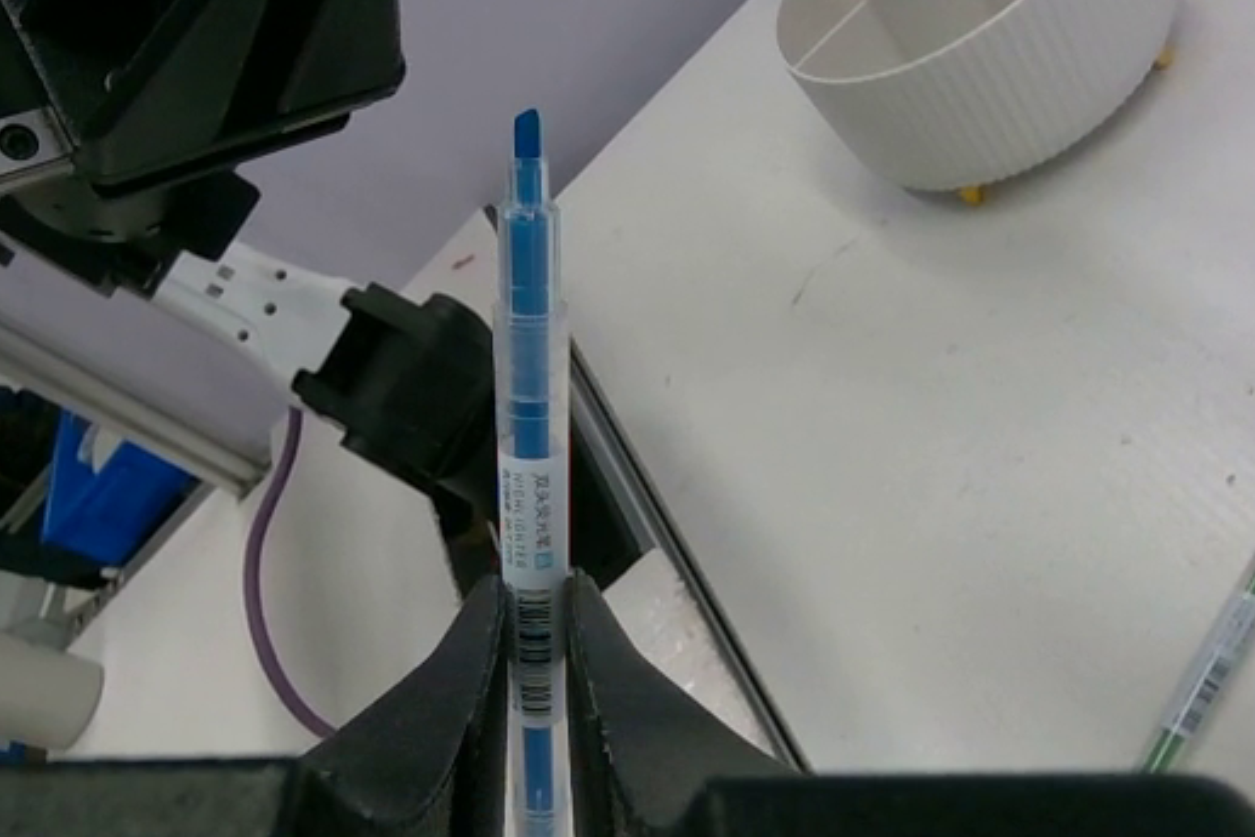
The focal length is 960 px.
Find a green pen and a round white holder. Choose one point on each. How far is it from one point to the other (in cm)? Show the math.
Green pen: at (1239, 624), depth ≈ 28.6 cm
Round white holder: at (969, 44), depth ≈ 35.1 cm
Offset in the image plane ≈ 21.1 cm
Depth offset = 35.1 − 28.6 = 6.5 cm
Total distance = √(offset in the image plane² + depth offset²) = √(21.1² + 6.5²) = 22.1 cm
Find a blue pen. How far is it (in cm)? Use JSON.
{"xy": [532, 316], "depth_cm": 12.1}
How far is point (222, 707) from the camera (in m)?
0.677
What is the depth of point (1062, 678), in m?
0.316
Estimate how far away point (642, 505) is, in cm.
48.7
